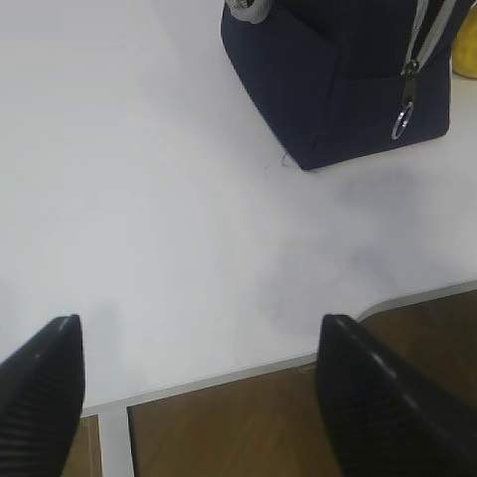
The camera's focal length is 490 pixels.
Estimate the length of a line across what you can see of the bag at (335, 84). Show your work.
Physical span ≈ 18.4 cm
Edges: (243, 84), (450, 84)
Span in the image = 450 - 243 = 207 px
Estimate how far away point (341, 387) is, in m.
0.10
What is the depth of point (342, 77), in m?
0.34
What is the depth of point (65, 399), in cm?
10.5
